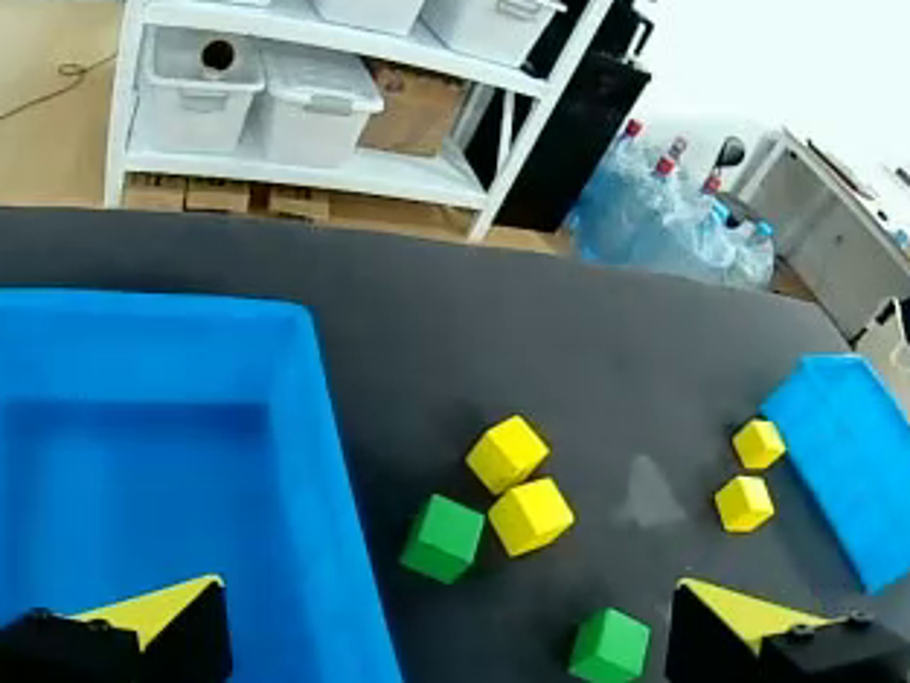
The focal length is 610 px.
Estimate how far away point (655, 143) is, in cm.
246.7
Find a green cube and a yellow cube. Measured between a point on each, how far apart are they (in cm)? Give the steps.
Green cube: pixel (609, 643), depth ≈ 27.9 cm
Yellow cube: pixel (530, 512), depth ≈ 31.8 cm
Gap in the image plane ≈ 7.2 cm
Depth gap = 31.8 - 27.9 = 3.9 cm
Total distance = √(gap in the image plane² + depth gap²) = √(7.2² + 3.9²) = 8.2 cm
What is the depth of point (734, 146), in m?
2.18
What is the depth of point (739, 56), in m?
2.21
